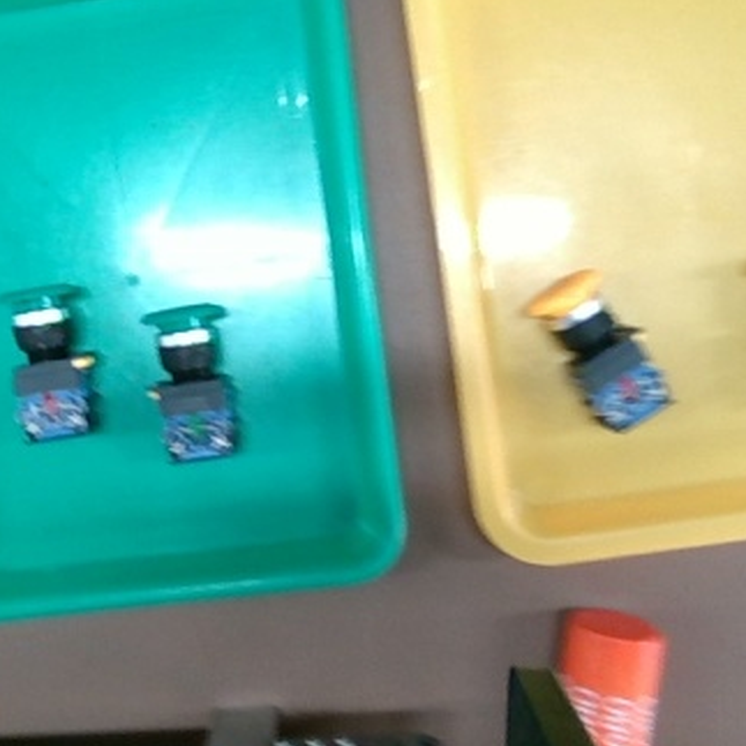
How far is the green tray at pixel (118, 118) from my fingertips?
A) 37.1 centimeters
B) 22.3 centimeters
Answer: A
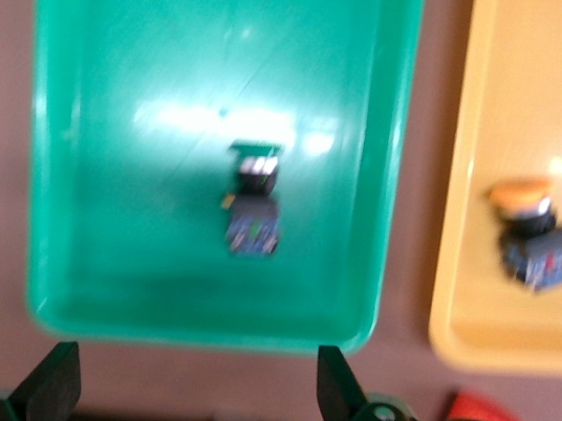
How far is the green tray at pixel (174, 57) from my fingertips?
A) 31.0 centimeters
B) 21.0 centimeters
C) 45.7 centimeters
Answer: B
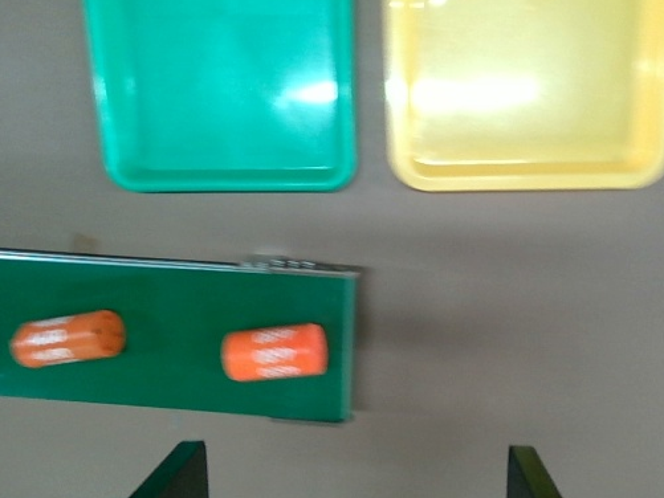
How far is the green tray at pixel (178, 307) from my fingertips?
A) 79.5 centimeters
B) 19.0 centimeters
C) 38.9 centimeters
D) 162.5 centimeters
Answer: C
